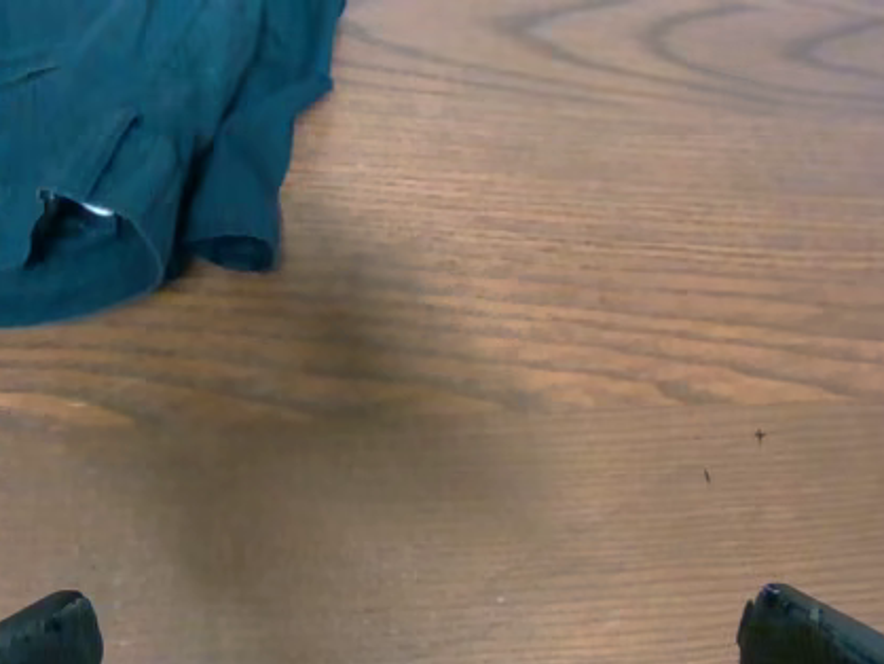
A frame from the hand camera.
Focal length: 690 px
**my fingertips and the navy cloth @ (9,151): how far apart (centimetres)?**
30 cm.

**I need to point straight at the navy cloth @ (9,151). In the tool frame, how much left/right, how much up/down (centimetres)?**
18 cm to the left and 3 cm up.

